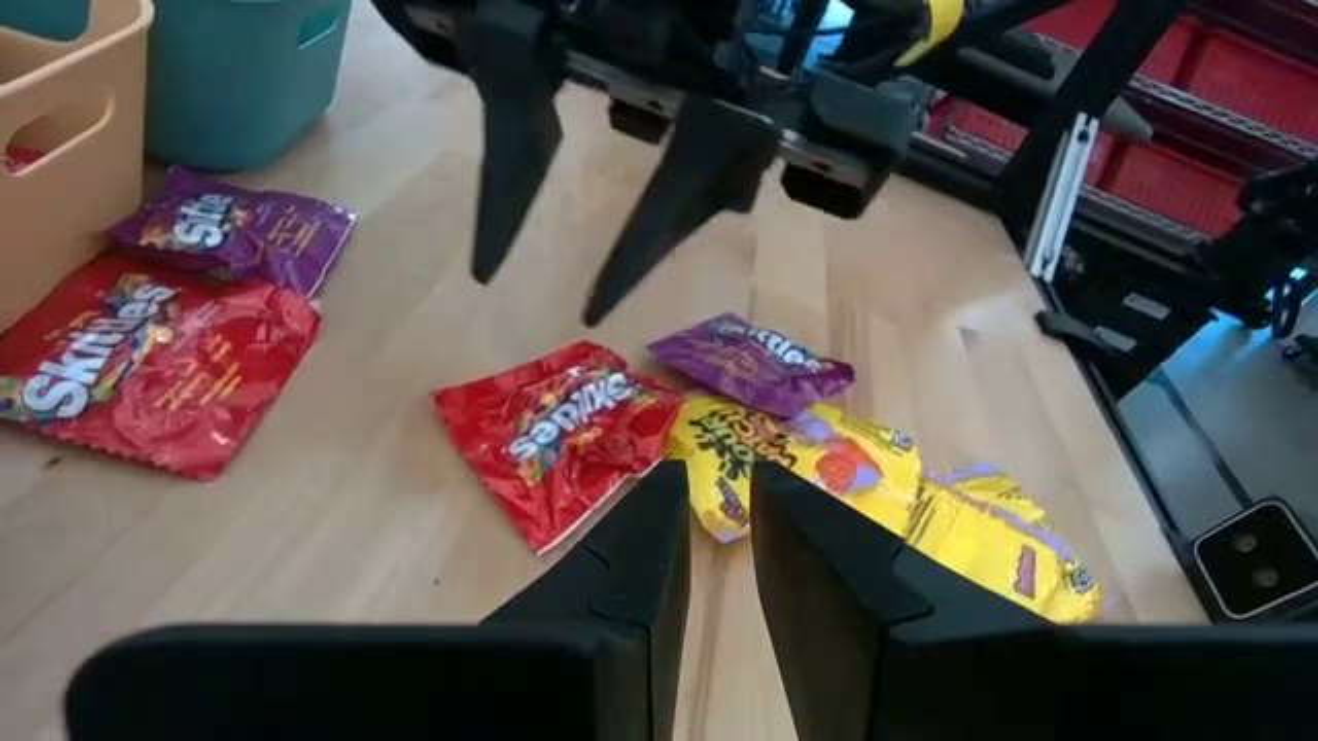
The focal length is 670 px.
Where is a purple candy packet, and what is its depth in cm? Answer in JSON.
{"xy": [730, 353], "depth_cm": 29.4}
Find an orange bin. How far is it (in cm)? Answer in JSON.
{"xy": [71, 81], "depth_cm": 18.4}
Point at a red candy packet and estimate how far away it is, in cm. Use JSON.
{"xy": [561, 422], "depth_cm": 23.8}
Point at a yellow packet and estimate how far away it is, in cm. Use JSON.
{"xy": [999, 552], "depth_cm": 25.0}
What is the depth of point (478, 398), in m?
0.240
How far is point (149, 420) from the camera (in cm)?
19.0
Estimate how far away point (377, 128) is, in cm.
36.6
